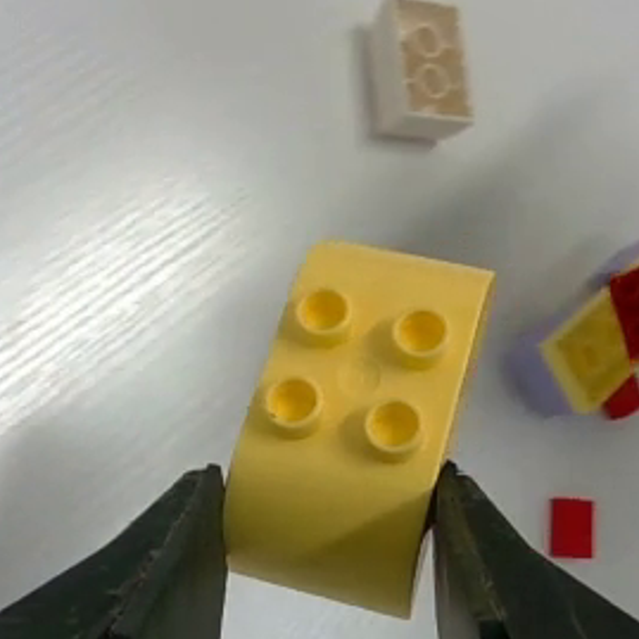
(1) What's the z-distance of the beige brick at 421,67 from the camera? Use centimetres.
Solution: 34.5 cm
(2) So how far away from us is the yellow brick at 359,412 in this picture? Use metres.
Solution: 0.140 m
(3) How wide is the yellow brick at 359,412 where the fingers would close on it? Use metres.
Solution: 0.030 m
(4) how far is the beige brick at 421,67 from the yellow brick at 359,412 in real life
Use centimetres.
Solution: 23.8 cm
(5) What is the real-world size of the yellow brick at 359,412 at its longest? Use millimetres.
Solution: 55 mm
